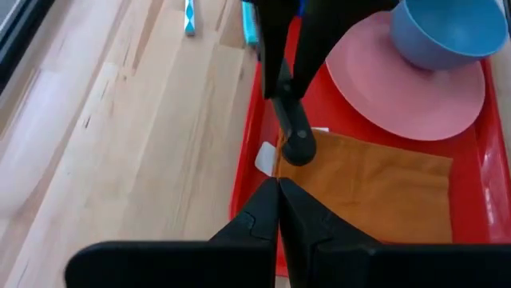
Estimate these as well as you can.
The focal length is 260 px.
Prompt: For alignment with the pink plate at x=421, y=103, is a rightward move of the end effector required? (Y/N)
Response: Y.

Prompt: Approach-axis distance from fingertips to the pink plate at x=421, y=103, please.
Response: 27.9cm.

